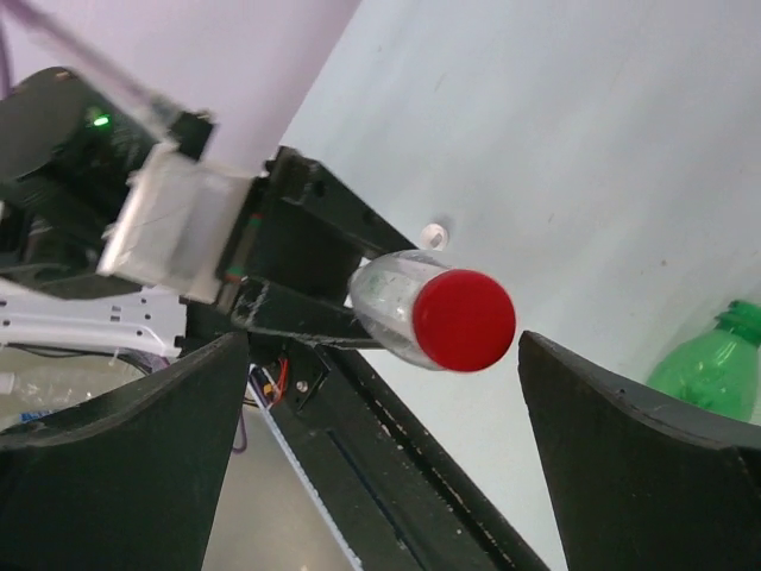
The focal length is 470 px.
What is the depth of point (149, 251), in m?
0.148
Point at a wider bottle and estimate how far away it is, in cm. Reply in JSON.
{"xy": [709, 371], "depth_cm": 29.4}
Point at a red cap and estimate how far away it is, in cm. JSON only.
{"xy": [464, 312], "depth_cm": 14.6}
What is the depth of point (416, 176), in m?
0.554
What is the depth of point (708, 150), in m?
0.367
